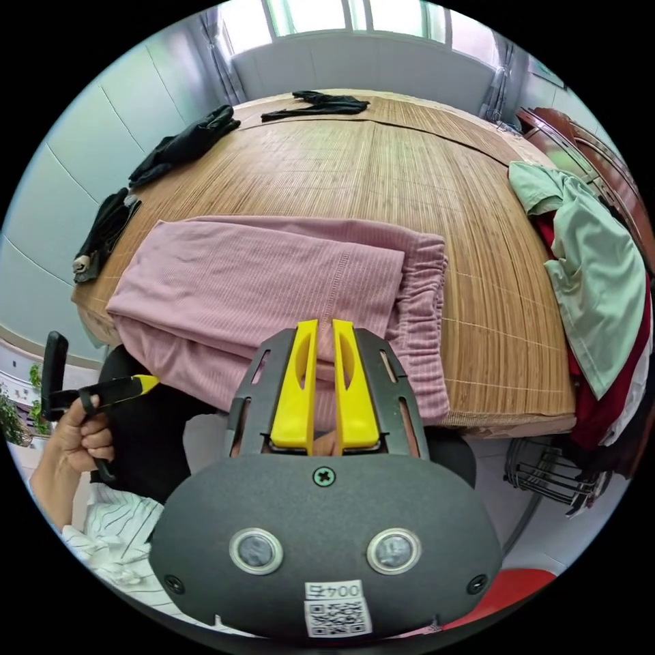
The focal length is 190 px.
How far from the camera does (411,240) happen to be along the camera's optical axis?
0.210 metres

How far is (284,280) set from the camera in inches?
9.37

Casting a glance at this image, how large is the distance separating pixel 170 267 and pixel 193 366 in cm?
20.9

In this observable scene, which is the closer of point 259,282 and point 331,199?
point 259,282

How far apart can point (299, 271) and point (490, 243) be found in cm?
37.5

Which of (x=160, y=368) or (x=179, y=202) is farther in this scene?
(x=179, y=202)

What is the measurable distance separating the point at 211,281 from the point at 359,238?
0.229 metres

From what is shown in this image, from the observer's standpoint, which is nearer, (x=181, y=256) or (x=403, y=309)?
(x=403, y=309)

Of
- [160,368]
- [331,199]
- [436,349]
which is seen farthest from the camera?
[331,199]

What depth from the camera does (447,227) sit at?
0.924ft

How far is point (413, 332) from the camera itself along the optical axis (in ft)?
0.632

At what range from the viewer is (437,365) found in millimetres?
170

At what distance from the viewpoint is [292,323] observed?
21.9 centimetres

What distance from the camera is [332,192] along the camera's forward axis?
32.3cm

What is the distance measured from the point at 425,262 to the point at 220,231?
0.333 metres

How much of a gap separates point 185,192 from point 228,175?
16.5 centimetres

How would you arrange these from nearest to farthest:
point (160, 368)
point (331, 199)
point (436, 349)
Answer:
point (436, 349) → point (160, 368) → point (331, 199)

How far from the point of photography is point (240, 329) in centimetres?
21.8

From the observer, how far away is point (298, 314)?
8.71 inches

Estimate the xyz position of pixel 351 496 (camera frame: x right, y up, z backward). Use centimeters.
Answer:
(0.6, -4.5, -4.1)

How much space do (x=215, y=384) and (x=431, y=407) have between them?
0.813 feet

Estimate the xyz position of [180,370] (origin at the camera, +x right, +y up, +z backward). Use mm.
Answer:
(-216, -56, -225)

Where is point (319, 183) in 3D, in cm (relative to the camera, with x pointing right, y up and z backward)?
(-1.9, 31.6, -33.5)
